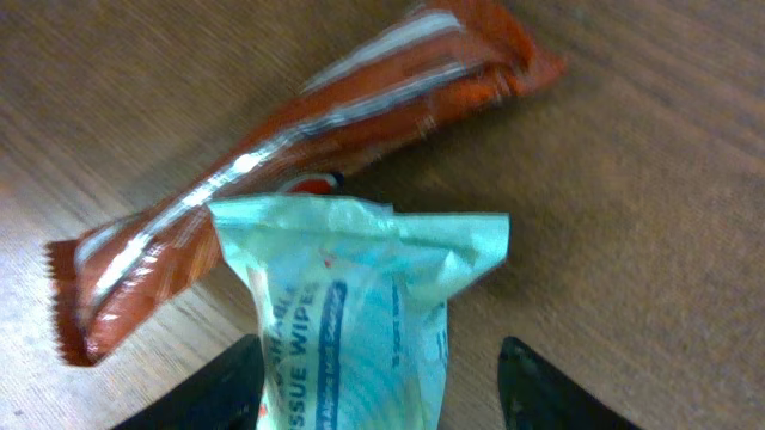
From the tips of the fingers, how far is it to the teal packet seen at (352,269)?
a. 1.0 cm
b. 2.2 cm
b. 2.2 cm
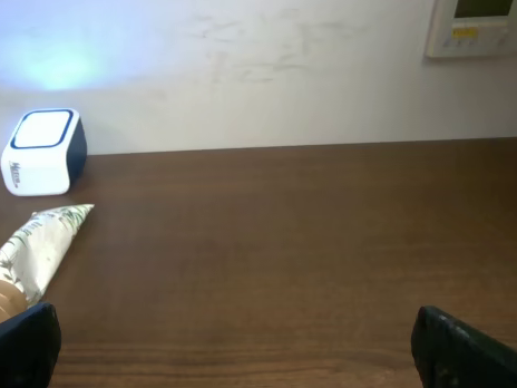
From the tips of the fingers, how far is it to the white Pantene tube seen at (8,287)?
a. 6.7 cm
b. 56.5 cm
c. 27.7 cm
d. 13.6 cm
c. 27.7 cm
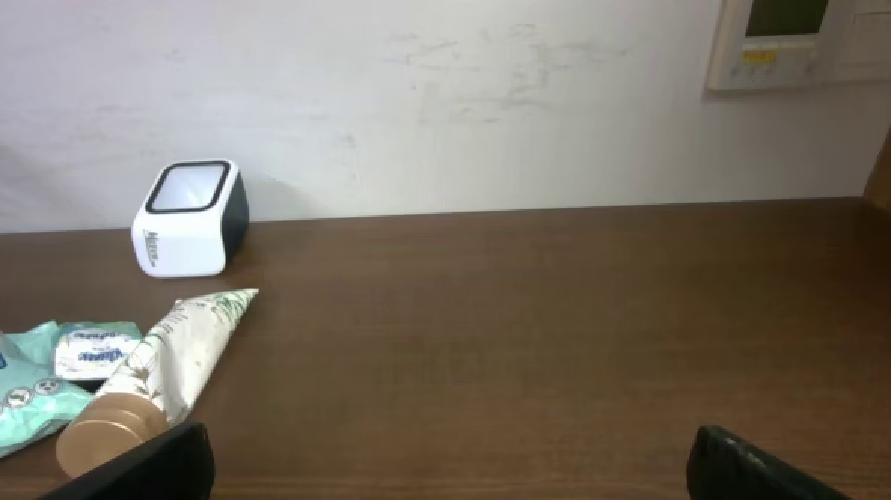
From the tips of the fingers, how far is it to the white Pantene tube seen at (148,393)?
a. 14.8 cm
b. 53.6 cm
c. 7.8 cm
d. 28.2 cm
d. 28.2 cm
